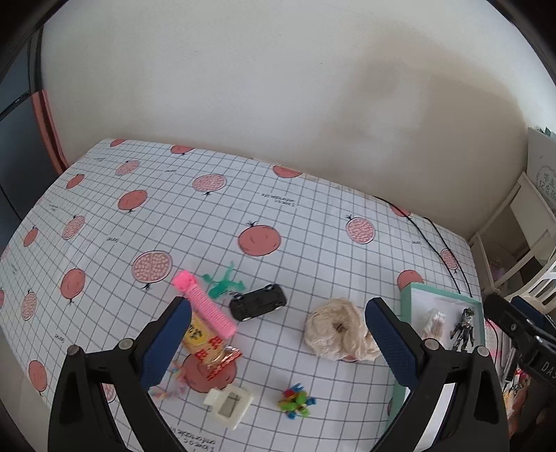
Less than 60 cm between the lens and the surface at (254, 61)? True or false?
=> true
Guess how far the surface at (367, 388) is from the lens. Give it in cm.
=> 22.5 cm
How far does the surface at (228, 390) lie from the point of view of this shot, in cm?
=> 20.8 cm
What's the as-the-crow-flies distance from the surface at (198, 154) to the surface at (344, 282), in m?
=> 0.450 m
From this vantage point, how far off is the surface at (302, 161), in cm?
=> 51.8 cm
